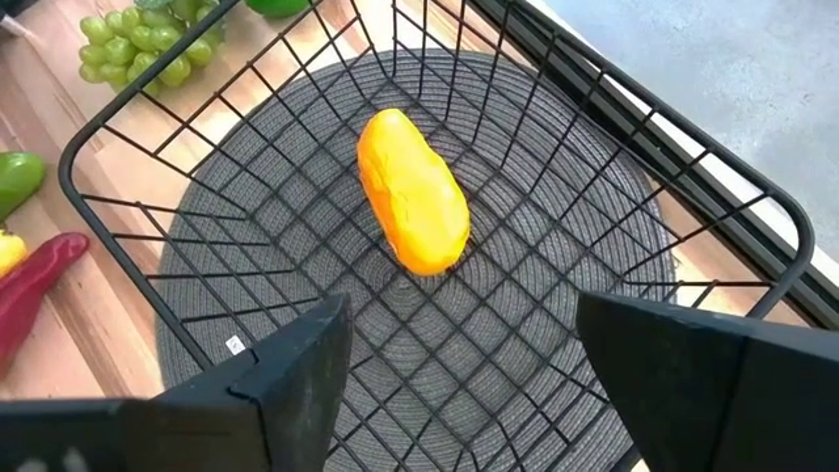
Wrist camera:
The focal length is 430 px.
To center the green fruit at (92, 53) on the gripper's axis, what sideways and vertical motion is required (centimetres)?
Left 26.5 centimetres / up 7.5 centimetres.
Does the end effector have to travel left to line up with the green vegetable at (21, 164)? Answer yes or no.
Yes.
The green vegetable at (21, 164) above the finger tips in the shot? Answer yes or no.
Yes.
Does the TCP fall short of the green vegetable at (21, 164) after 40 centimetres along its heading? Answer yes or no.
No.
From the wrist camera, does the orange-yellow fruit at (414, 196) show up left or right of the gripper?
Left.
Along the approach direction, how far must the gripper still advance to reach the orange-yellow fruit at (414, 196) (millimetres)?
Roughly 157 millimetres.
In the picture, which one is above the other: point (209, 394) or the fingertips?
The fingertips.
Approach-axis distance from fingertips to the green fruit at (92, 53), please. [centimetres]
Roughly 25.0 centimetres.
